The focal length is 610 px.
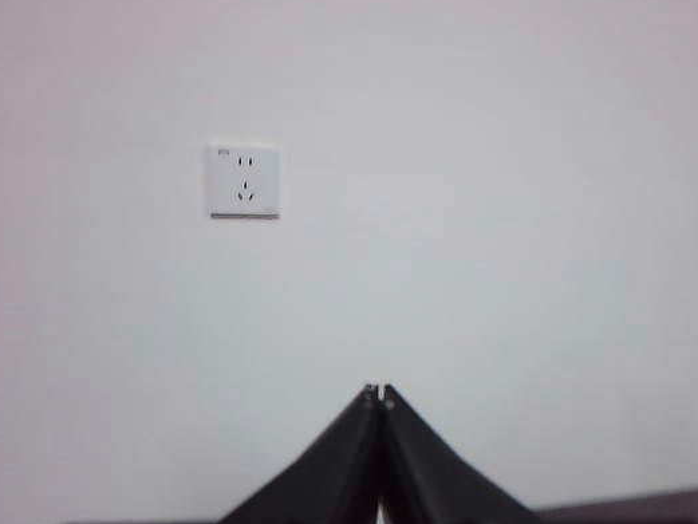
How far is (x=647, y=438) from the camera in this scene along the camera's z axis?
0.98 meters

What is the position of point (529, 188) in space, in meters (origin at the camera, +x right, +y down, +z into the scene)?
(0.258, -0.105, 0.861)

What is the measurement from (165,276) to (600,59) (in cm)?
66.5

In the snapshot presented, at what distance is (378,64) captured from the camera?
2.612 ft

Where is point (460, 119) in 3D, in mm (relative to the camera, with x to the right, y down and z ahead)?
(151, -193, 829)

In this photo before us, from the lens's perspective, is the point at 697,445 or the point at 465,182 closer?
the point at 465,182

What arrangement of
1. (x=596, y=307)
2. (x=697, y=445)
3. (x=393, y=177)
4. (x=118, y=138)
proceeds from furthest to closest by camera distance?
(x=697, y=445), (x=596, y=307), (x=393, y=177), (x=118, y=138)

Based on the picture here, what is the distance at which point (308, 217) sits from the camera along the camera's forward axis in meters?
0.80

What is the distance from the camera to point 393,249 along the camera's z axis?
0.83 m

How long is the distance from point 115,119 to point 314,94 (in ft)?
0.78

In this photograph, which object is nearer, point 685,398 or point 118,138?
point 118,138

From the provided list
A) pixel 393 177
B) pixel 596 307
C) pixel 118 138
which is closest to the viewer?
pixel 118 138

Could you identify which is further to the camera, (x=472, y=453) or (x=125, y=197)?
(x=472, y=453)

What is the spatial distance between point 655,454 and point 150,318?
828 mm

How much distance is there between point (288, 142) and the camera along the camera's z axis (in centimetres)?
78.4

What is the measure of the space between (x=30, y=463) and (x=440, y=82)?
0.72m

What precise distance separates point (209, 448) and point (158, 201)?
13.17 inches

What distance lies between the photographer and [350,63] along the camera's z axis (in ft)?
2.59

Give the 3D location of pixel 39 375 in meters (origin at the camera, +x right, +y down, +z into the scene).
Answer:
(-0.376, 0.139, 0.759)

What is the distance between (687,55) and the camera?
883mm

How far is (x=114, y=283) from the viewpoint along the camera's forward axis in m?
0.76

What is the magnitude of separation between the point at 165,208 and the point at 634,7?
0.70 metres

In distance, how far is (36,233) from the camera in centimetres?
73.5
